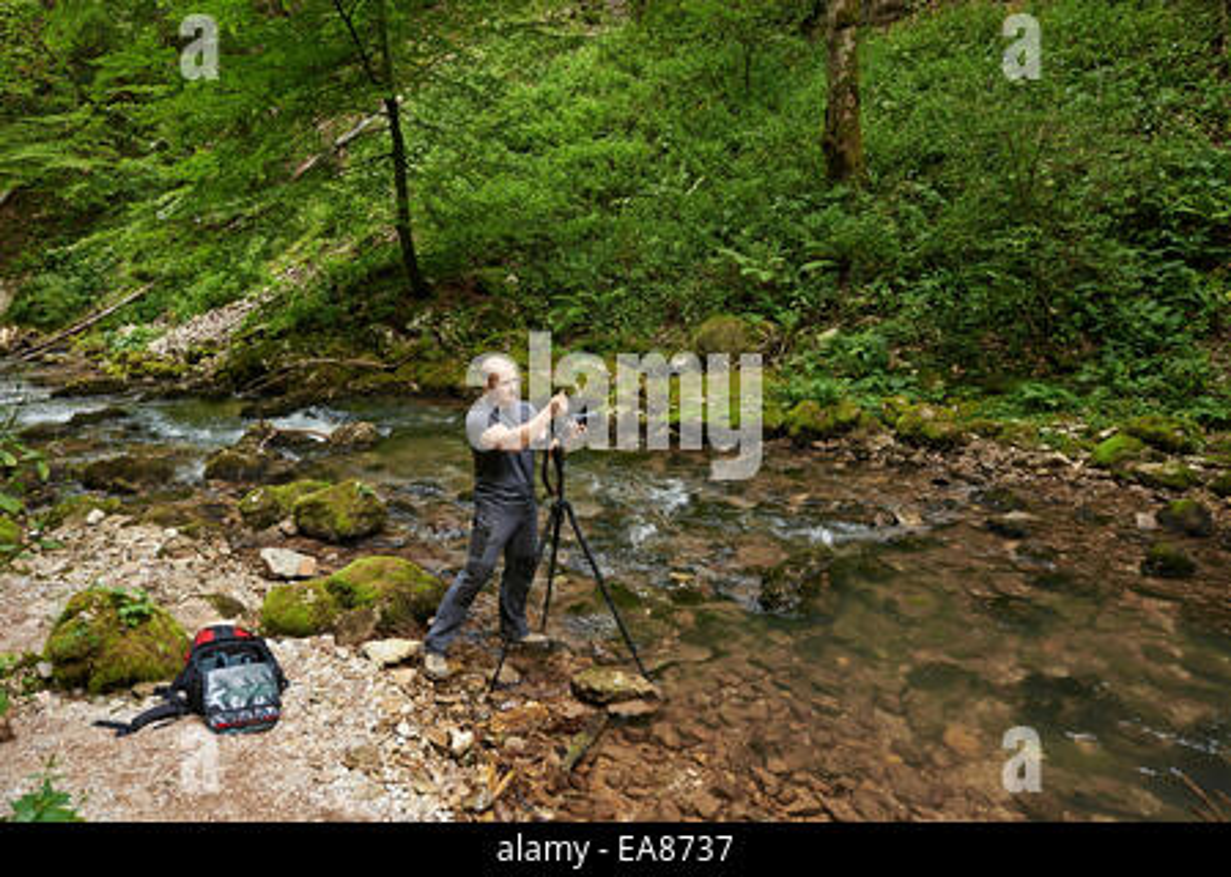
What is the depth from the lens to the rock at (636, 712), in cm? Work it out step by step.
Opposite edges: (607, 713), (661, 704)
Actual size across the line of sight ≈ 33.8 cm
Size in the image = √((661 - 607)² + (713 - 704)²) = 55 px
Focal length ≈ 670 px
Distance = focal length × actual size / size in the image = 670 × 33.8 / 55 = 411.7 cm
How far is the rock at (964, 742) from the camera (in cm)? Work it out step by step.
Opposite edges: (943, 739), (980, 739)
Actual size across the line of sight ≈ 21.2 cm
Size in the image = 980 - 943 = 37 px
Distance = focal length × actual size / size in the image = 670 × 21.2 / 37 = 383.9 cm
